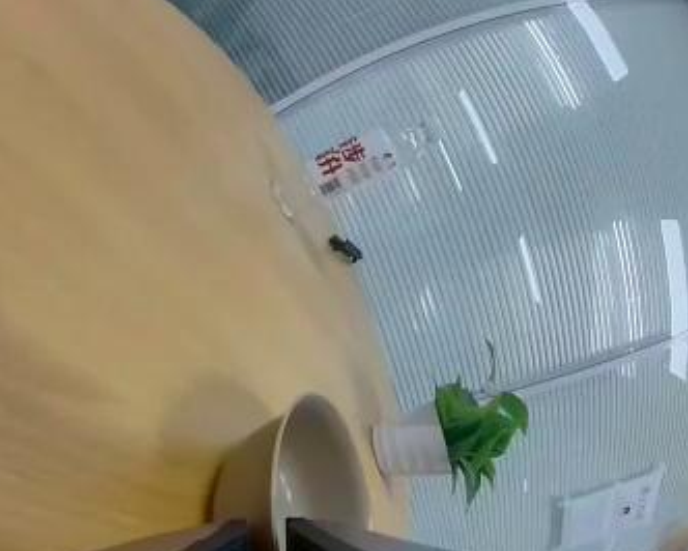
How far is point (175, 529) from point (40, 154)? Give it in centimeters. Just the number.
17.5

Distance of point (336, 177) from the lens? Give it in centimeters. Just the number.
40.1

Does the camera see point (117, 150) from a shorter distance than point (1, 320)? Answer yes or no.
No

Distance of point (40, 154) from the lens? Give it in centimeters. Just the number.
10.0

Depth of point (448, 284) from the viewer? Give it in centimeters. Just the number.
95.6

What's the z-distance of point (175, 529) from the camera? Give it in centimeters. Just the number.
8.3

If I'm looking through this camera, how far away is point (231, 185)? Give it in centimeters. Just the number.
29.3

